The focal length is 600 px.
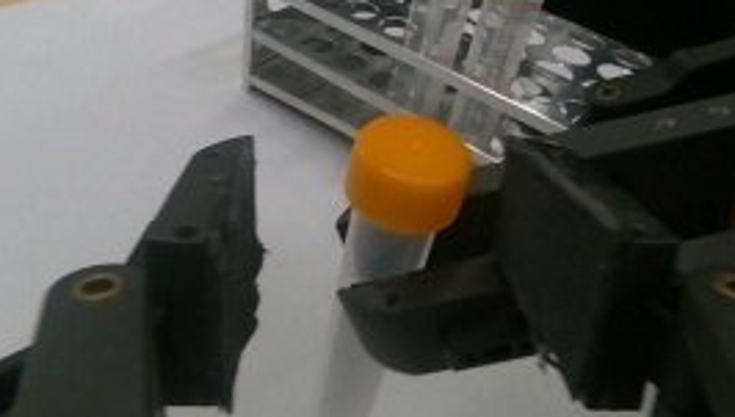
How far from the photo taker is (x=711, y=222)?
138 mm

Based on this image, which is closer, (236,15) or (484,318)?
(484,318)

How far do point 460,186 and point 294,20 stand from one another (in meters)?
0.257

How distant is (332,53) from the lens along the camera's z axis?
1.041 ft

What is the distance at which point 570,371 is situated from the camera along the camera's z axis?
0.079 meters

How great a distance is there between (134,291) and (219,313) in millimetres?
13

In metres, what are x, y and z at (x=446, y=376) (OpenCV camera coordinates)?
(0.030, 0.064, 0.238)

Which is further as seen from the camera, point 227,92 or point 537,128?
point 227,92

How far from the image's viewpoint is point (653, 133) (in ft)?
0.419

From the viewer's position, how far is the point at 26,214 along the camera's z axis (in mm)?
255

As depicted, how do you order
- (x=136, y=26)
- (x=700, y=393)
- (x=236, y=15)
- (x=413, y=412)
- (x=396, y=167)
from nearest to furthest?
(x=700, y=393) < (x=396, y=167) < (x=413, y=412) < (x=136, y=26) < (x=236, y=15)

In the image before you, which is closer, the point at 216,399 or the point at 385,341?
the point at 216,399

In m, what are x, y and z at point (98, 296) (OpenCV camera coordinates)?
(-0.032, 0.010, 0.069)

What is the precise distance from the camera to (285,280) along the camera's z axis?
0.257m

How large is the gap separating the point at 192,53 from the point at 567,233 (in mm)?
341

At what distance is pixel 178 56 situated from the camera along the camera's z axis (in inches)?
14.50

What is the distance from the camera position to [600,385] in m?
0.076

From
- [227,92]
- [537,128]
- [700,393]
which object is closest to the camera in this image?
[700,393]

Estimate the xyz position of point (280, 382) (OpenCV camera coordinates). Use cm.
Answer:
(-3.2, 6.4, 22.2)

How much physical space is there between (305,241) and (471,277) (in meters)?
0.168

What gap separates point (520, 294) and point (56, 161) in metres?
0.253

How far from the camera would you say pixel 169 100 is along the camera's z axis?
0.334 metres

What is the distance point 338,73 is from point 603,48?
0.132 metres
